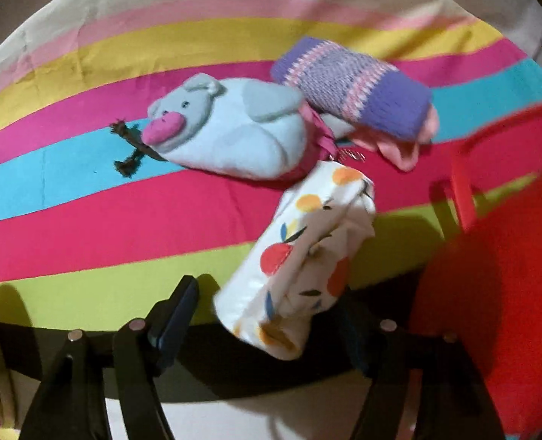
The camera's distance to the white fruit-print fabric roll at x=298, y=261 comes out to 3.5 in.
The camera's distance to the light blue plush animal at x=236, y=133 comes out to 4.6 in.
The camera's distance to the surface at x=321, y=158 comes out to 6.1 in.
